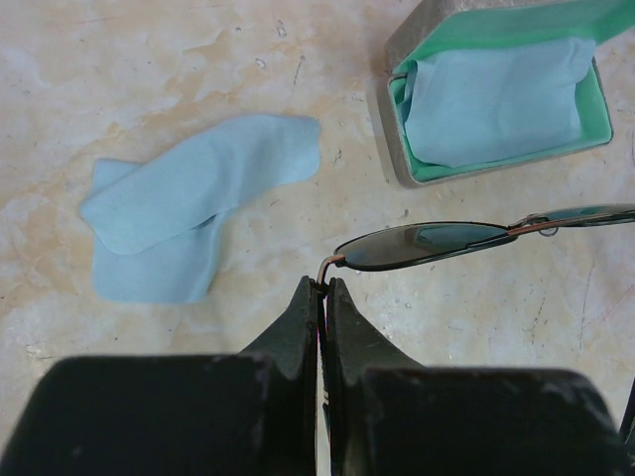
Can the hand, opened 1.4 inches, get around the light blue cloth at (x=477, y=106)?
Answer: no
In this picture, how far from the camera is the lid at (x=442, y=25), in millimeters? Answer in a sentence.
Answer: The range from the camera to the lid at (x=442, y=25) is 170 millimeters.
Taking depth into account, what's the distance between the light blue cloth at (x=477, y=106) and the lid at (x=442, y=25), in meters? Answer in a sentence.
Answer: The estimated distance from the lid at (x=442, y=25) to the light blue cloth at (x=477, y=106) is 0.090 meters.
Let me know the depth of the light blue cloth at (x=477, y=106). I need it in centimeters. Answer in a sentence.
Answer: Relative to the camera, the light blue cloth at (x=477, y=106) sits at a depth of 24.6 centimeters.
